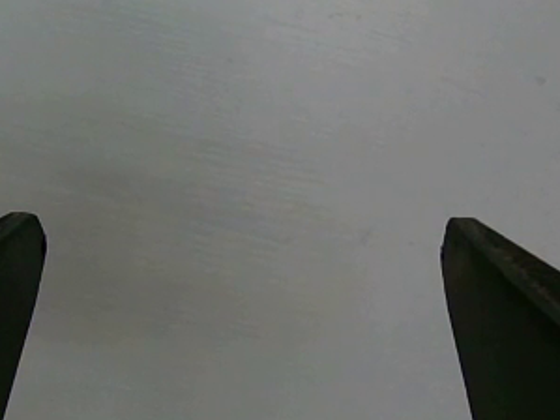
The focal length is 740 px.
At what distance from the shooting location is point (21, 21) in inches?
12.71

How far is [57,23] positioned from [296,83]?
11.6 centimetres

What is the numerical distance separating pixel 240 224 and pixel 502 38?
16.2 cm

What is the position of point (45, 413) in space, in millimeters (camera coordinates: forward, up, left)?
(391, -106, 123)

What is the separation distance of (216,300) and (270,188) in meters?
0.066

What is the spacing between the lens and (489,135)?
1.248 ft

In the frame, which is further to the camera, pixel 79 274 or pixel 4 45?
pixel 79 274

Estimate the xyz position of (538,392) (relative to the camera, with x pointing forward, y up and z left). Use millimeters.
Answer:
(100, -24, -34)

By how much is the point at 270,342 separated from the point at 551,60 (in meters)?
0.207

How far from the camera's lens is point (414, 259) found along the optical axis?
0.397 m

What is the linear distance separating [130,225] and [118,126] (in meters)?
0.051

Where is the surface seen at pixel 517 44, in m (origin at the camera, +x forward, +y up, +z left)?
(0.367, 0.084, -0.120)

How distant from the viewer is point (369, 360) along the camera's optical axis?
1.355 feet

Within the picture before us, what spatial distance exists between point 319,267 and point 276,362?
5.9 cm

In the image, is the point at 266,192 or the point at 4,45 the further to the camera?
the point at 266,192

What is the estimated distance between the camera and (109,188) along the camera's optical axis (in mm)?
356

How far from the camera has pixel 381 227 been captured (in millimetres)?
387

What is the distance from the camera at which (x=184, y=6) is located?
0.333m

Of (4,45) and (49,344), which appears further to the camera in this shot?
(49,344)

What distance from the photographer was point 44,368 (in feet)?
1.253

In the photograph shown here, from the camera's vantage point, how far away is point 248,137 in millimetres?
359
